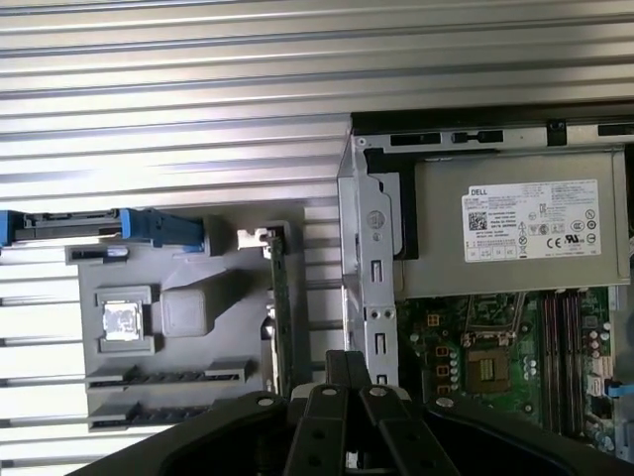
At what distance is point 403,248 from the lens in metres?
0.21

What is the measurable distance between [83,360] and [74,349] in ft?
0.04

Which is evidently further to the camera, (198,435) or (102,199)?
(102,199)

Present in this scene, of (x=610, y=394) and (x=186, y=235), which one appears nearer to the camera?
(x=186, y=235)

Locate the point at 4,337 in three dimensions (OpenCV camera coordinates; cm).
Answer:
(-30.7, 9.4, 38.0)

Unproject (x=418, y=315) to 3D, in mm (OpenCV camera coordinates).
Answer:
(93, 67, 358)

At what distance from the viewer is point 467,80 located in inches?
14.57

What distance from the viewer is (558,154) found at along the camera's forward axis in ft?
0.72

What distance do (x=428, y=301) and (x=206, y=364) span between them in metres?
0.22

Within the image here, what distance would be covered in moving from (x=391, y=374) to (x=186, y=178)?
0.27 m

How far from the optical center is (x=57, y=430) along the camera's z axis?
380mm

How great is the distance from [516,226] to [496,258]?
0.069 ft

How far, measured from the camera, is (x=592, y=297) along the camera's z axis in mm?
362

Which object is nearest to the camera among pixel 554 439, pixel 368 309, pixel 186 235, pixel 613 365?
pixel 554 439

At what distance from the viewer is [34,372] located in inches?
14.94

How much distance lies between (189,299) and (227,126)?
0.20 meters

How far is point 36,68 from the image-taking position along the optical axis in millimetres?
376

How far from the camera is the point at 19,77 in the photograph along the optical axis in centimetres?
37.7

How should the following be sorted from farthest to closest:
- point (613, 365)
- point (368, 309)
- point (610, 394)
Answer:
point (613, 365)
point (610, 394)
point (368, 309)

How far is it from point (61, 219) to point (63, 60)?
9.63 inches

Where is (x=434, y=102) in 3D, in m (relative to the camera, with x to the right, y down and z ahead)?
(0.111, -0.133, 0.371)

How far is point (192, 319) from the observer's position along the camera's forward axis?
23.2cm
